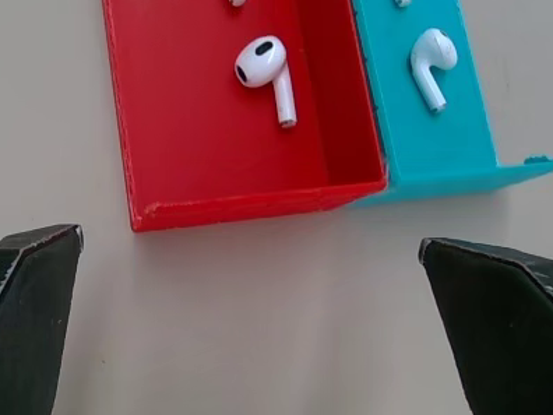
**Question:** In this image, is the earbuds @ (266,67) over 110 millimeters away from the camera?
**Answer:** Yes

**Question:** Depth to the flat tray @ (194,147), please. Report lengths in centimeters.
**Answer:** The distance between the lens and the flat tray @ (194,147) is 18.0 centimeters.

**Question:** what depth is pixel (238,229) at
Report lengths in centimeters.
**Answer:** In camera coordinates, pixel (238,229) has a depth of 18.2 centimeters.

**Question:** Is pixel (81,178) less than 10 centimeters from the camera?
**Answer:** No

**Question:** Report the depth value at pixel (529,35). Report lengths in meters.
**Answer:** Along the camera's viewing axis, pixel (529,35) is 0.256 meters out.

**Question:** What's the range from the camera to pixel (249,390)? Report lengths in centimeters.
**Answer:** Pixel (249,390) appears at a camera distance of 17.2 centimeters.

